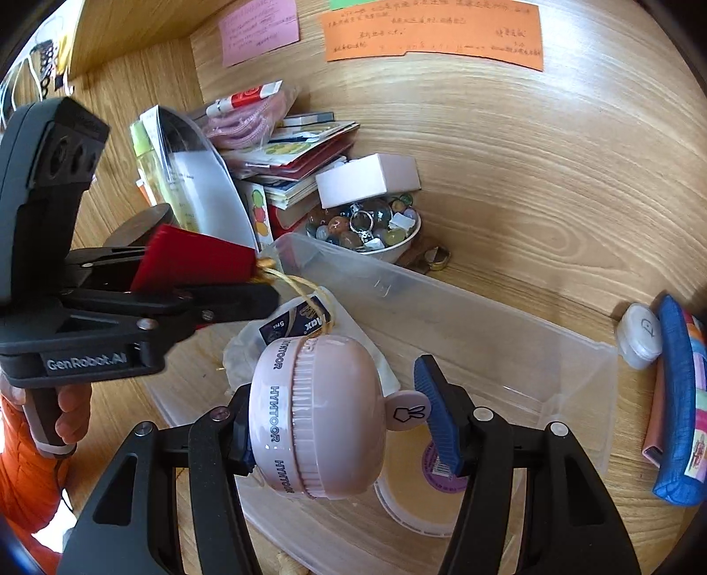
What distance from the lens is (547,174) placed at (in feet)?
0.568

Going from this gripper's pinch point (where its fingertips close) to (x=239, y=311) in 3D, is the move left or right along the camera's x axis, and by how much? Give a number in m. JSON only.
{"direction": "left", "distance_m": 0.051}

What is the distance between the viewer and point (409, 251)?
0.859 ft

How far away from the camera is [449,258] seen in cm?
28.2

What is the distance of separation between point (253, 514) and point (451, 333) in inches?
7.36

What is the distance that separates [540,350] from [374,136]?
0.245 metres

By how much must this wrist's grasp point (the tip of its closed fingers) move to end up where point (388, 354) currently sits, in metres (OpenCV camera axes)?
(0.030, 0.011, 0.083)

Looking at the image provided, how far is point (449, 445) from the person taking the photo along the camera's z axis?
70 mm

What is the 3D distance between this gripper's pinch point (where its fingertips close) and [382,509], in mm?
98

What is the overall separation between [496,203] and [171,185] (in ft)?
1.239

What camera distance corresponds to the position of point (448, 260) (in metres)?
0.281

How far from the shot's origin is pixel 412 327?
20.5 cm

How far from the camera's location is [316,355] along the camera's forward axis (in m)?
0.081

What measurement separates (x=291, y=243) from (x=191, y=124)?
0.140m

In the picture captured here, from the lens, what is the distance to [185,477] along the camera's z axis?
147 mm

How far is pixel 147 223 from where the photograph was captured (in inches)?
7.81

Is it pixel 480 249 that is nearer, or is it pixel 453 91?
pixel 453 91

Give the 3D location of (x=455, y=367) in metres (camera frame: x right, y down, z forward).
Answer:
(0.082, 0.056, 0.194)

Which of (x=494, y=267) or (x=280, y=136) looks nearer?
(x=280, y=136)

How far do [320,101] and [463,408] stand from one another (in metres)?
0.313

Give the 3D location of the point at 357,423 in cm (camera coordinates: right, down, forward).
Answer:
(0.2, 3.5, 6.9)

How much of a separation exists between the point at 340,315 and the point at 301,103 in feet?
0.826

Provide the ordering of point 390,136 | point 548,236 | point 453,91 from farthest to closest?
1. point 390,136
2. point 548,236
3. point 453,91

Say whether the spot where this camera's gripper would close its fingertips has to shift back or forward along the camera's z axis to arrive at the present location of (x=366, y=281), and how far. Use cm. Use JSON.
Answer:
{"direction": "forward", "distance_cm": 6.9}

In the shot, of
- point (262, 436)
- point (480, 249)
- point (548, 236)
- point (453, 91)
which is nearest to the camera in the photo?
point (262, 436)

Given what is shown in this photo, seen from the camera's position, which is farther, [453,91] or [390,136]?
[390,136]

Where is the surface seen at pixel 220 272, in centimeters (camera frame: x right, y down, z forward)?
(-5.6, -1.0, 11.0)
